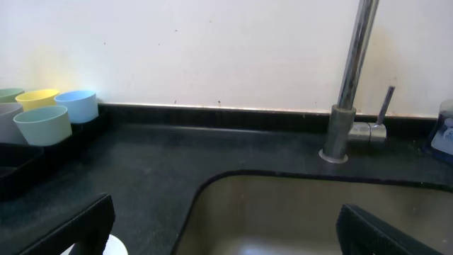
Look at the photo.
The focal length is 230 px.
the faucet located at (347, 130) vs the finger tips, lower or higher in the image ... Higher.
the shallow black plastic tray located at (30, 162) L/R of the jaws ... Left.
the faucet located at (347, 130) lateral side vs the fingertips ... Right.
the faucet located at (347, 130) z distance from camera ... 37.6 cm.
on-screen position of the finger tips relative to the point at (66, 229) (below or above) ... Above.
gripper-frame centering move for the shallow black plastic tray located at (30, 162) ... Left by 29.7 cm; down by 13.4 cm.
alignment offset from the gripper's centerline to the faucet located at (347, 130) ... Right by 19.3 cm; down by 10.6 cm.
